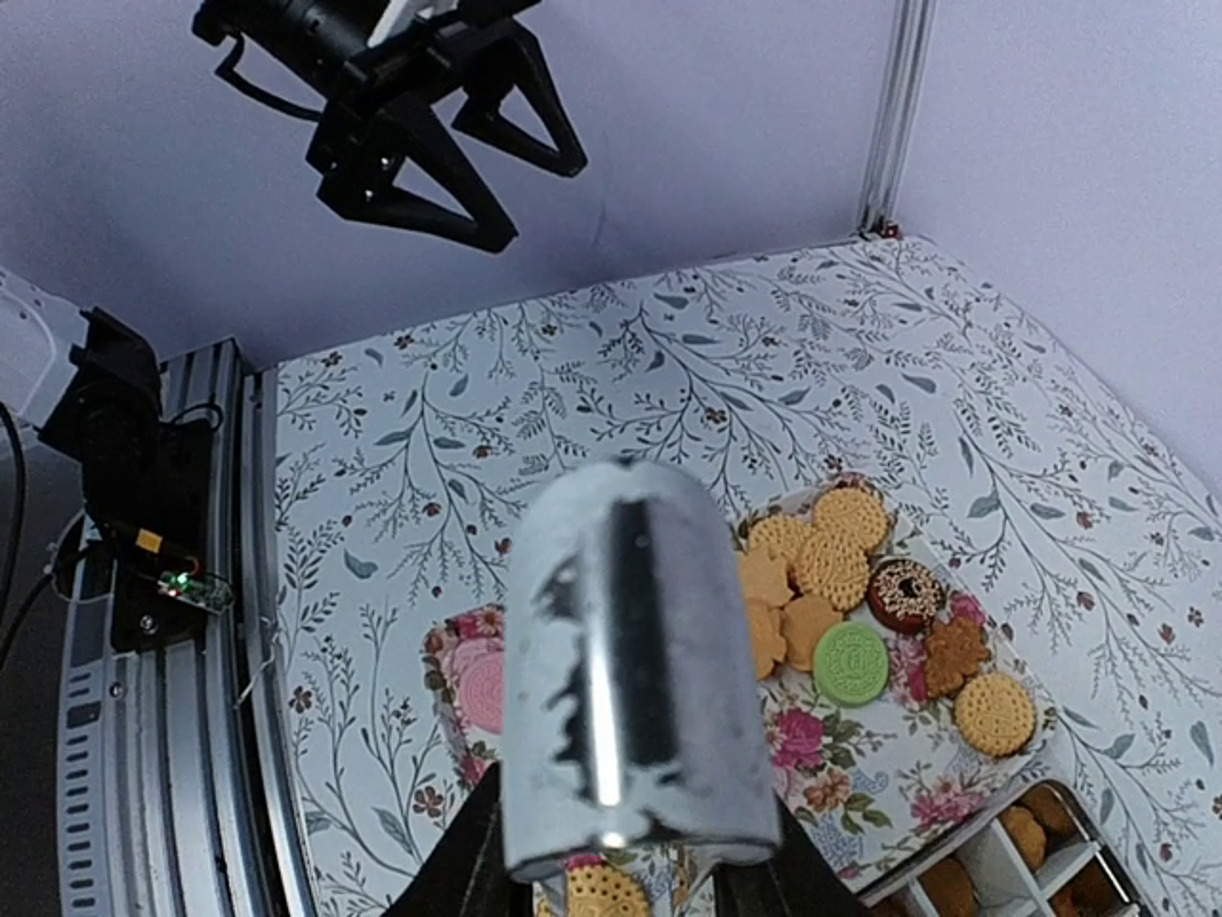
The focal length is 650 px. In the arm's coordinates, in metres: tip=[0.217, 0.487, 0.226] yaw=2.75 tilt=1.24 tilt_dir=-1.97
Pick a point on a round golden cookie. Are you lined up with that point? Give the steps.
Round golden cookie: at (995, 711)
Going straight down, the gripper lands at: (622, 788)
Offset right in the image ≈ 0.200 m
Offset up in the image ≈ 0.077 m
Image right, in the arm's axes = (cos(yaw), sin(yaw)) = (cos(2.75), sin(2.75)) = (-0.924, 0.382)
Image up, in the arm's axes = (-sin(yaw), cos(yaw)) = (-0.382, -0.924)
Move = offset right · image right + offset up · image up = 0.200 · (-0.924, 0.382) + 0.077 · (-0.382, -0.924) = (-0.214, 0.005) m
Target = tip + move = (0.217, 0.487) + (-0.214, 0.005) = (0.003, 0.492) m
Distance to move = √((-0.214)² + 0.005²) = 0.214 m
Lined up (within 0.02 m)? 0.214 ≥ 0.02, so no
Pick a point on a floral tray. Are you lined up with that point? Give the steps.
Floral tray: at (881, 778)
Going straight down, the gripper lands at: (622, 788)
Offset right in the image ≈ 0.130 m
Offset up in the image ≈ 0.055 m
Image right, in the arm's axes = (cos(yaw), sin(yaw)) = (cos(2.75), sin(2.75)) = (-0.924, 0.382)
Image up, in the arm's axes = (-sin(yaw), cos(yaw)) = (-0.382, -0.924)
Move = offset right · image right + offset up · image up = 0.130 · (-0.924, 0.382) + 0.055 · (-0.382, -0.924) = (-0.141, -0.001) m
Target = tip + move = (0.217, 0.487) + (-0.141, -0.001) = (0.076, 0.486) m
Distance to move = √((-0.141)² + (-0.001)²) = 0.141 m
Lined up (within 0.02 m)? 0.141 ≥ 0.02, so no
